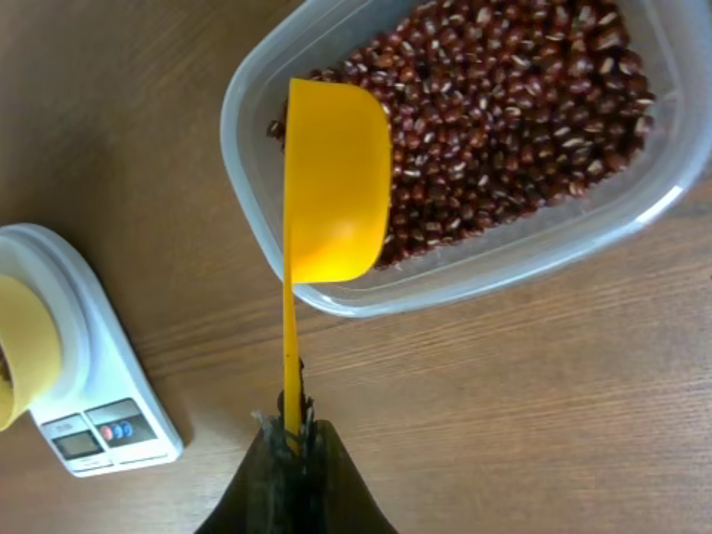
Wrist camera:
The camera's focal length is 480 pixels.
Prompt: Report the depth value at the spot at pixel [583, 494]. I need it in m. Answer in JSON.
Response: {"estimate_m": 0.261}

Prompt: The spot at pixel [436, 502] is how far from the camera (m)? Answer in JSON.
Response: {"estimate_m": 0.296}

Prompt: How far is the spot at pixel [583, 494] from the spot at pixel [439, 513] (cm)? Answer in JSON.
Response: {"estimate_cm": 8.2}

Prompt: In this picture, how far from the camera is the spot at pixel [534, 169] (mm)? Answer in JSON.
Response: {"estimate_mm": 195}

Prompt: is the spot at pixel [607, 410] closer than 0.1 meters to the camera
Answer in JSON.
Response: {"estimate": false}

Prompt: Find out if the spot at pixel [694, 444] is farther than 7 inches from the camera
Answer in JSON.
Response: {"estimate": true}

